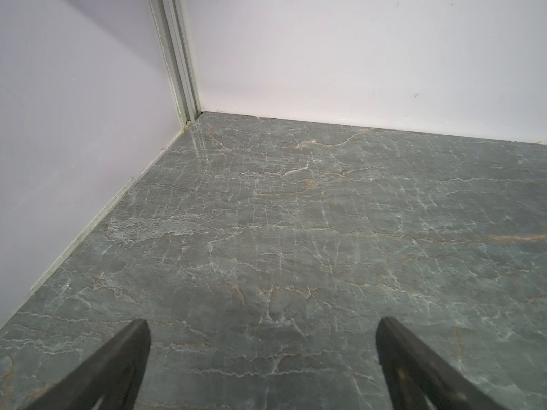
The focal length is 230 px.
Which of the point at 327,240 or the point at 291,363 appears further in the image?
the point at 327,240

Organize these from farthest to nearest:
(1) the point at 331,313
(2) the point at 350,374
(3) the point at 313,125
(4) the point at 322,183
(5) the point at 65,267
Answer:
(3) the point at 313,125
(4) the point at 322,183
(5) the point at 65,267
(1) the point at 331,313
(2) the point at 350,374

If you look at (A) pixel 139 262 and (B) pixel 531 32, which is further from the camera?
(B) pixel 531 32

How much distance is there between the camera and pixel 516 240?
0.240 meters

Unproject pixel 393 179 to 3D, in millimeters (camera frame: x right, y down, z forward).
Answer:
(150, -30, 301)

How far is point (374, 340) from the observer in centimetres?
17.6

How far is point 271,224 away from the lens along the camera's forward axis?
0.250 meters

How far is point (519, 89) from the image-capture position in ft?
1.137

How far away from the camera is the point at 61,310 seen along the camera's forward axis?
18.5 centimetres

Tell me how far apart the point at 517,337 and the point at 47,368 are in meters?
0.343

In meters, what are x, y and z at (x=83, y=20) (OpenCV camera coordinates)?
(-0.220, -0.200, 0.249)

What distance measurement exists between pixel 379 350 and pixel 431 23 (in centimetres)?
39.8

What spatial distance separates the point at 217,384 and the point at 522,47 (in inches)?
19.79

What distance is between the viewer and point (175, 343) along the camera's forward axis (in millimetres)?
171

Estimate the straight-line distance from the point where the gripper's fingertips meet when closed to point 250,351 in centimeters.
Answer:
9.1

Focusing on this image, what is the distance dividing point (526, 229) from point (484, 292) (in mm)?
103

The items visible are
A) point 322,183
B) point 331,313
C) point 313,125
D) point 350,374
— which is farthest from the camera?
point 313,125

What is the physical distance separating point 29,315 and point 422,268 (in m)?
0.342

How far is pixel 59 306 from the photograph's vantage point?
186 millimetres

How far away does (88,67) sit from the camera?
0.857 ft

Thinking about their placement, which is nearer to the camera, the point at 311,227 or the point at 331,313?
the point at 331,313

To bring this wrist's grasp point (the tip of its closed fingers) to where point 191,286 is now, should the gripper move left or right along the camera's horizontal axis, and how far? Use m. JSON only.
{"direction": "left", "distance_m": 0.066}

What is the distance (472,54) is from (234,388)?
46.6cm

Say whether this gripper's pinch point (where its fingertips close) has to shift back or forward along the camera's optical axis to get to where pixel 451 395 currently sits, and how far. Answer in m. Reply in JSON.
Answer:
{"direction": "back", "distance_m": 0.031}

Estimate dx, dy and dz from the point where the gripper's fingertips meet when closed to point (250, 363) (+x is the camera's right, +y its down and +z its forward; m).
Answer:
(-0.010, 0.055, 0.069)

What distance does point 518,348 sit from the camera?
0.175 meters

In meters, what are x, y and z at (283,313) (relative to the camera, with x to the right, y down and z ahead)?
(0.008, 0.082, 0.187)
